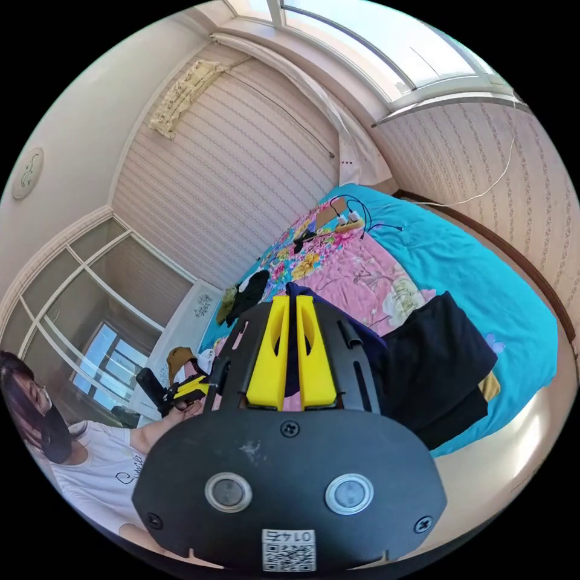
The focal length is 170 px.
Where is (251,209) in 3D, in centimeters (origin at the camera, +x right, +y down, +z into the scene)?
(-46.6, -99.8, 179.4)

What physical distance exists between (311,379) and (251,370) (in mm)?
26

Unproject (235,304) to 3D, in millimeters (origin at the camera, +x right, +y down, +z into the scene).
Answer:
(-601, 103, 1765)

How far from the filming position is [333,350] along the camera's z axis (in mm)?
76

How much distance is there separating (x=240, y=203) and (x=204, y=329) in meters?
1.611

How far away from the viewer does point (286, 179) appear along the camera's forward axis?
1.602m

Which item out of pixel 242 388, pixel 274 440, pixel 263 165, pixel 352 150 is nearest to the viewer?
pixel 274 440

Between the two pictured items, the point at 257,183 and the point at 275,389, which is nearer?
the point at 275,389

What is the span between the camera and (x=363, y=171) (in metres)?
1.332

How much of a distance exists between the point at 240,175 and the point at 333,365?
203.2 cm

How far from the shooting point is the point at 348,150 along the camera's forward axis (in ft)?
3.974

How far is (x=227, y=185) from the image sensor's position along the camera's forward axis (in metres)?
1.558

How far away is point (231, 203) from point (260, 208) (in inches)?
13.58

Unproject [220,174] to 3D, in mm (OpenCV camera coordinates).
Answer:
(-764, -1296, 1463)

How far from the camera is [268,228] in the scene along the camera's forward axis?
198.7cm

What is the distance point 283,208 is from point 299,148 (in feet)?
2.346

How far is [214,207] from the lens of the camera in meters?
1.700

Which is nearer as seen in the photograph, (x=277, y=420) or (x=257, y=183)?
(x=277, y=420)

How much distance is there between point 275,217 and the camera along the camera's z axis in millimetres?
1896

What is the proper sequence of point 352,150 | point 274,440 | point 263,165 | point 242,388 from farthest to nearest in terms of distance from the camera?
1. point 263,165
2. point 352,150
3. point 242,388
4. point 274,440

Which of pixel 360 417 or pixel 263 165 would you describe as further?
pixel 263 165

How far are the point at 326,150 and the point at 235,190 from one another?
3.548 ft

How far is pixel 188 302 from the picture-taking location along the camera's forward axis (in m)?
2.034
